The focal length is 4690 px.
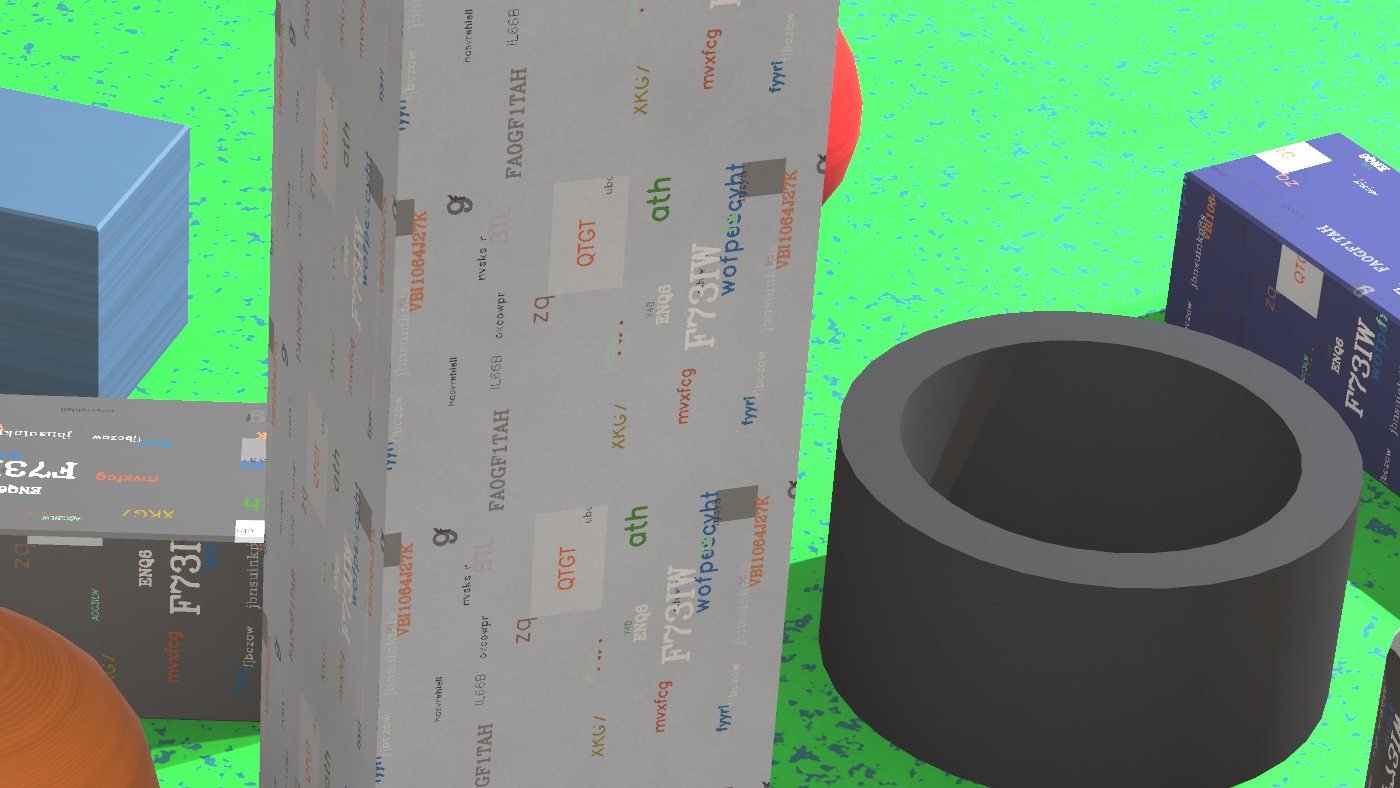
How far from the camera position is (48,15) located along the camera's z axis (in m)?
1.112

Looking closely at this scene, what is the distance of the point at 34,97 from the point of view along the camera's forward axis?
3.193 ft

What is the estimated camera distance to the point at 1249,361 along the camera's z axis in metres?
0.913

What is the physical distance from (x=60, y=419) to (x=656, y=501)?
0.549 ft

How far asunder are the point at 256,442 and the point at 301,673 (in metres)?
0.081

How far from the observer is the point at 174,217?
0.970m

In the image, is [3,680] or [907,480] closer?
[3,680]

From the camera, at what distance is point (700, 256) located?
735 mm

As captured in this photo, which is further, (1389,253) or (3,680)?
(1389,253)

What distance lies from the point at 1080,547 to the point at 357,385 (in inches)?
9.27

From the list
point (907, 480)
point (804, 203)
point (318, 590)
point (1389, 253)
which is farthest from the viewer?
point (1389, 253)

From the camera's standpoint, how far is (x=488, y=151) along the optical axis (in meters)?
0.712

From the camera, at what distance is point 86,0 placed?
112.0cm

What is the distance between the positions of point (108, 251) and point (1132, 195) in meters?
0.255

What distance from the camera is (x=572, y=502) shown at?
0.752 m

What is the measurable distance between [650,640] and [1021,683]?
108 mm

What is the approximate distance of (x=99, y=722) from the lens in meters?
0.765

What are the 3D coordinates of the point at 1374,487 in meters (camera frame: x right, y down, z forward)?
(0.139, 0.019, 0.968)

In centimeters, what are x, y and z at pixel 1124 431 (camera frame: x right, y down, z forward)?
(8.4, 0.7, 92.5)

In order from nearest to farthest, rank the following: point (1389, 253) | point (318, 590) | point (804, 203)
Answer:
point (804, 203), point (318, 590), point (1389, 253)

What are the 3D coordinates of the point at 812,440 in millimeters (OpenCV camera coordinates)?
(23, 10, 970)

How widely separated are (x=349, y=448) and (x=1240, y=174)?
304 mm

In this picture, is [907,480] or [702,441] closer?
[702,441]
